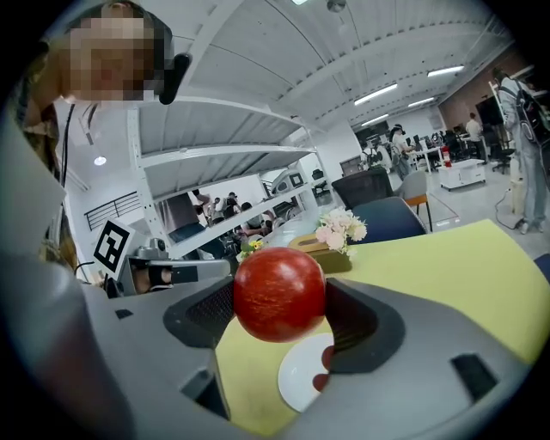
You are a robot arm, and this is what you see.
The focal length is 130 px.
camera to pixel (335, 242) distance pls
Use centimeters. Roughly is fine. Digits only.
30

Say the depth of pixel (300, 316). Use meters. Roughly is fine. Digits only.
0.07

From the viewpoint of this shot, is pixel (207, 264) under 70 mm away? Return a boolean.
False

